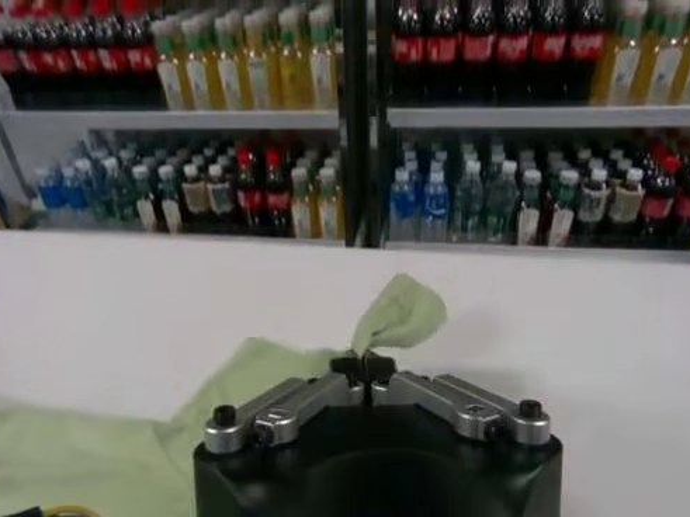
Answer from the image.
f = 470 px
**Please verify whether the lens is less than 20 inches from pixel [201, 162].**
no

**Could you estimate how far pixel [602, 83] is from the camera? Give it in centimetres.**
96.5 centimetres

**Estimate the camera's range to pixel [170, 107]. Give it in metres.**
1.128 metres

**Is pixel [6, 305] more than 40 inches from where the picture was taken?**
no

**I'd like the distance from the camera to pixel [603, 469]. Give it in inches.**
8.9 inches

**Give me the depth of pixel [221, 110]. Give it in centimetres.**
112.0 centimetres

